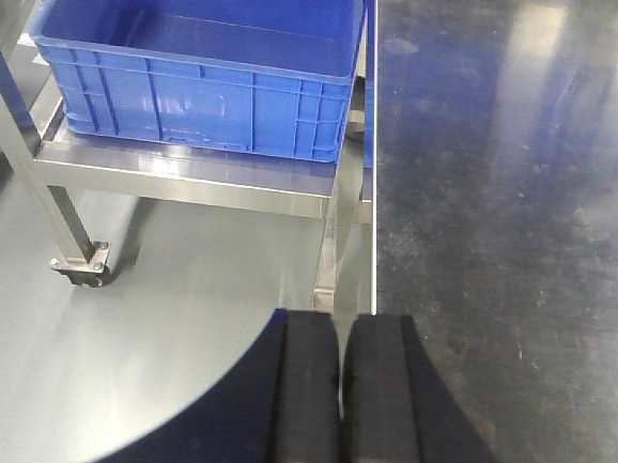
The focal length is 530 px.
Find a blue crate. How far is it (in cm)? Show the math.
Location: (236, 75)
Edges: (57, 80), (352, 80)
Span in the image = 352 - 57 = 295 px
Actual span ~ 39.7 cm
Depth = focal length * actual span / span in the image = 530 * 39.7 / 295 = 71.3 cm
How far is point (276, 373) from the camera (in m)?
0.092
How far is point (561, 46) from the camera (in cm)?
38.9
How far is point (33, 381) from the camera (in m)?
1.003
